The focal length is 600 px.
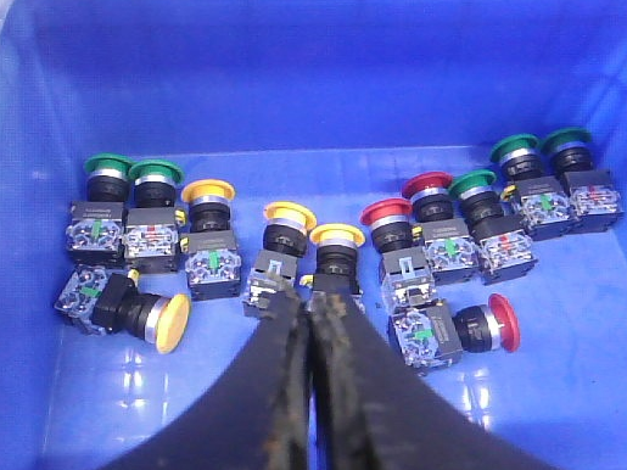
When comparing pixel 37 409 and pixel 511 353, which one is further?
pixel 511 353

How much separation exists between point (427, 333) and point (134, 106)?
0.823 feet

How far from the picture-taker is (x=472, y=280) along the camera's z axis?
43.2cm

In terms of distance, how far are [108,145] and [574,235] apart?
1.162 ft

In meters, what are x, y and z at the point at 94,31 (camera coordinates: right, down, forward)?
(-0.133, -0.124, 0.358)

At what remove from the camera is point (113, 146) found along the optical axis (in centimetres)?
44.5

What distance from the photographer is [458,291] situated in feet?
1.402

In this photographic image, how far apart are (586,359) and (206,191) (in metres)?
0.279

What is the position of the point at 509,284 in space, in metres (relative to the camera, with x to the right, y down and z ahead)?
(0.140, 0.035, 0.434)

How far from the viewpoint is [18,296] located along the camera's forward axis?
0.329m

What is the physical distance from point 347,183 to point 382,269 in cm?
8.9

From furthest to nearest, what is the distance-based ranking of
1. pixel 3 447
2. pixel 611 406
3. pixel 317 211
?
pixel 317 211, pixel 611 406, pixel 3 447

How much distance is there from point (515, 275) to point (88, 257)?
29.4 cm

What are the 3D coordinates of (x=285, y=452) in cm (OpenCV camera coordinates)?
(-0.3, 2.2, 6.4)

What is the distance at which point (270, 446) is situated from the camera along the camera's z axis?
0.065 m

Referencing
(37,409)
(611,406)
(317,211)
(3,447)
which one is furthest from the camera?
(317,211)

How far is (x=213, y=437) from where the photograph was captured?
0.220 ft

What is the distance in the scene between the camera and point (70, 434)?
364mm

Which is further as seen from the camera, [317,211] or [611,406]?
[317,211]

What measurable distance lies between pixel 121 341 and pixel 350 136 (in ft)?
0.735

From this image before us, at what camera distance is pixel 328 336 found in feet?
0.318

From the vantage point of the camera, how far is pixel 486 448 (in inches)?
2.56

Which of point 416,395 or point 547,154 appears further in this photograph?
point 547,154
